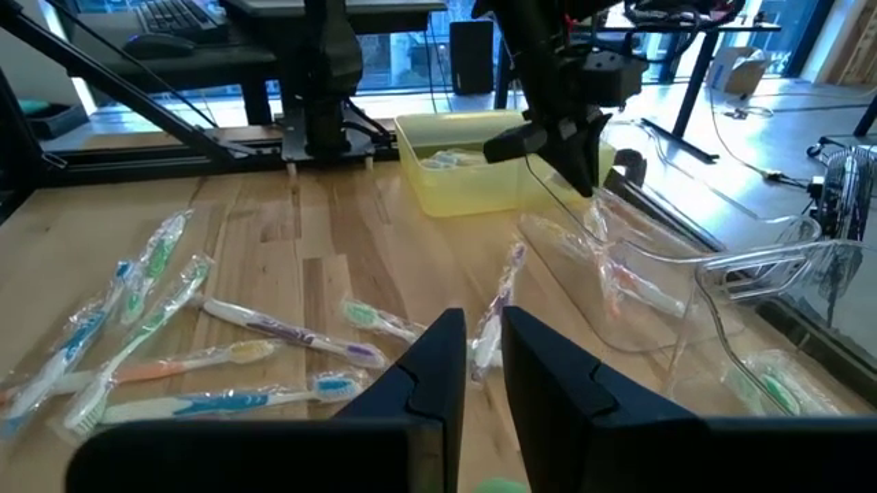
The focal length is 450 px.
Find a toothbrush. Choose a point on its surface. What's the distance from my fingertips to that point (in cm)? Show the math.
Where the fingertips would meet: at (490, 321), depth ≈ 10.9 cm
Toothbrush: at (336, 389), depth ≈ 30.9 cm
Forward = object depth − fingertip depth = 30.9 − 10.9 = 20.0 cm
Right of the fingertips ≈ -8.8 cm
Down from the fingertips ≈ 8.2 cm
Total distance = √(forward² + right² + down²) = √(20.0² + (-8.8)² + 8.2²) = 23.3 cm
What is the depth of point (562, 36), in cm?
39.5
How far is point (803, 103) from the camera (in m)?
3.83
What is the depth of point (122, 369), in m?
0.32
